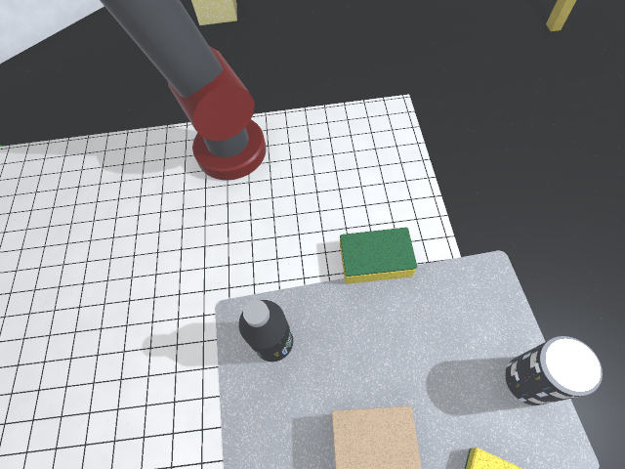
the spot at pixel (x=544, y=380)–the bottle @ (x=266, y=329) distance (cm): 33.0
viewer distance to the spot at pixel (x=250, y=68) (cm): 186.8
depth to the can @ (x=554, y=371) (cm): 45.7
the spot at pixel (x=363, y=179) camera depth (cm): 74.4
